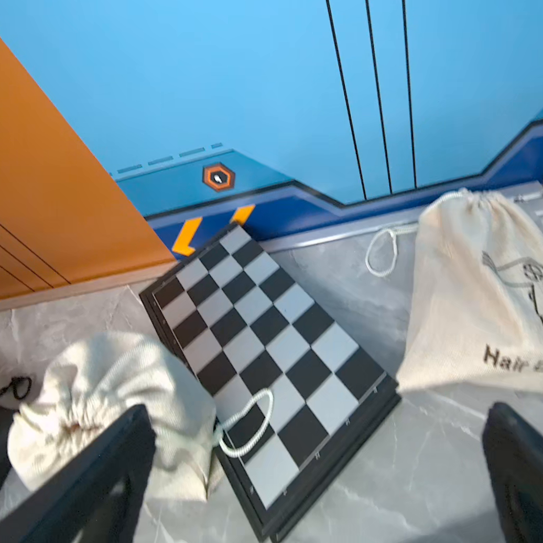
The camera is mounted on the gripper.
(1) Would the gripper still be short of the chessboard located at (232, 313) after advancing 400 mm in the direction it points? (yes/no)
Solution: No.
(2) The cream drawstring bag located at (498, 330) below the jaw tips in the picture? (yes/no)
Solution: No.
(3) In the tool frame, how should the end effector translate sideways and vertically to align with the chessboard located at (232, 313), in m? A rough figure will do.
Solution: 0.10 left, 0.19 down
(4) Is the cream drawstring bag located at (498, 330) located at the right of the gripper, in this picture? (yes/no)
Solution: Yes.
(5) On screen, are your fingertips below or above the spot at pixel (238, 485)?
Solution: Above.
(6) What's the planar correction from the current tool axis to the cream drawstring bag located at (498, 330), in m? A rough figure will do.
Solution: 0.15 right, 0.12 down
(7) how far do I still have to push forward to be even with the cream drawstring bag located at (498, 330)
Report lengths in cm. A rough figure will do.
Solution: 17
